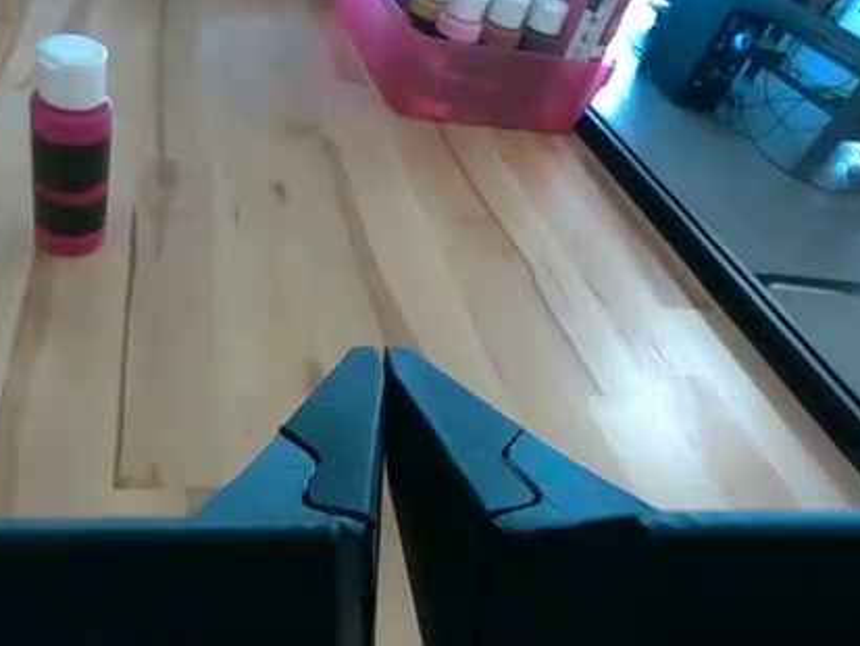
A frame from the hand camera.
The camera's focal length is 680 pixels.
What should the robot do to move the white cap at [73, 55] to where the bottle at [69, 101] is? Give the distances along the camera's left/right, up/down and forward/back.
0.3 cm left, 1.7 cm down and 0.4 cm forward
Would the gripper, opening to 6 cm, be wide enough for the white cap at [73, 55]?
yes
